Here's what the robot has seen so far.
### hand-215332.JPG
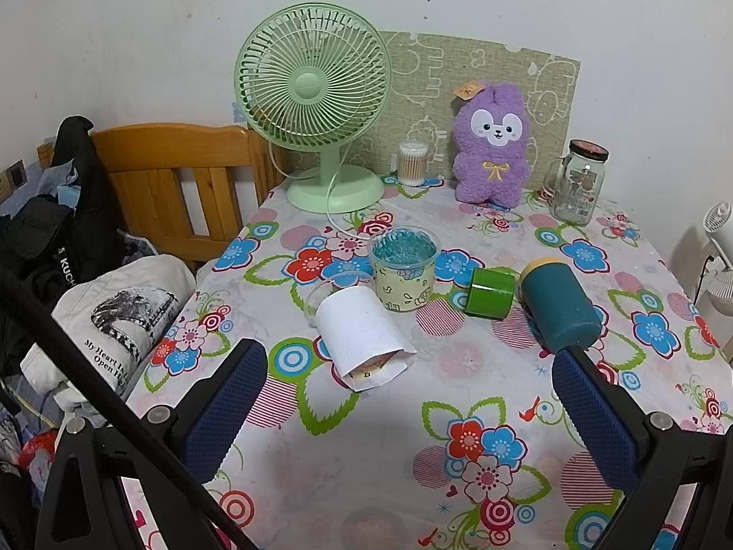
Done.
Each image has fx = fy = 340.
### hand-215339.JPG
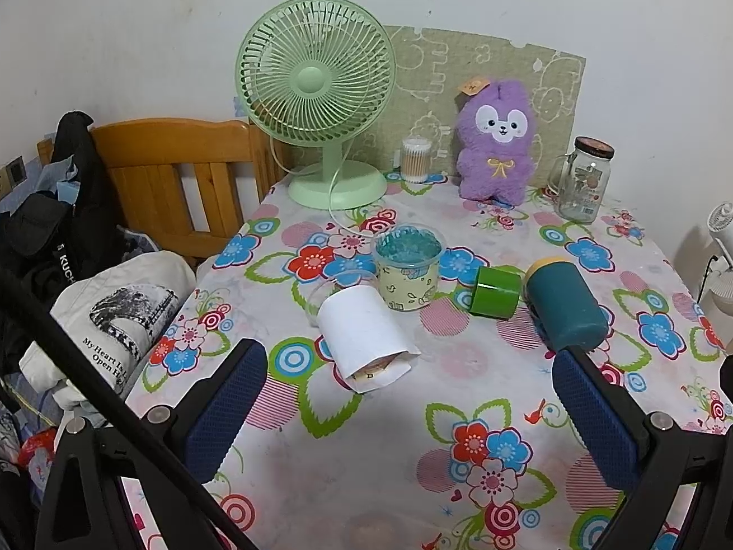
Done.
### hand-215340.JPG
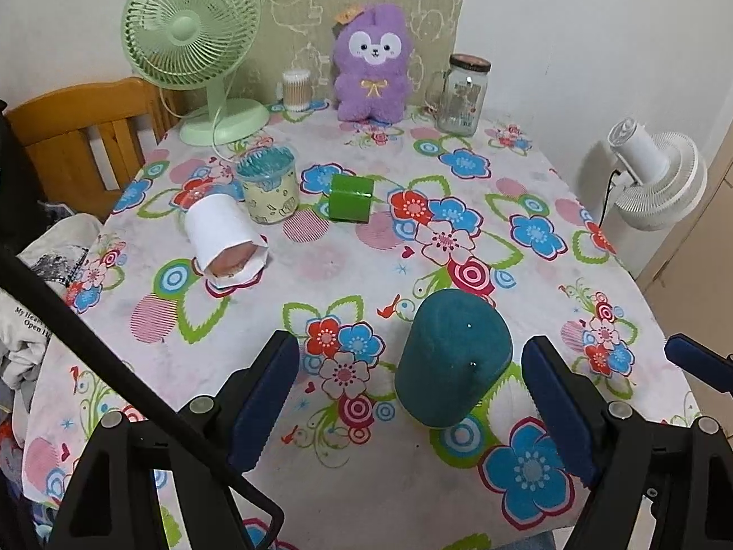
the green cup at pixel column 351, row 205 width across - 1.9 inches
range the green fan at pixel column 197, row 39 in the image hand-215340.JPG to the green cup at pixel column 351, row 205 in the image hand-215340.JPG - 12.8 inches
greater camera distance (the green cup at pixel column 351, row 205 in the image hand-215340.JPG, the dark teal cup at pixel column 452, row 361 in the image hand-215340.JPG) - The green cup
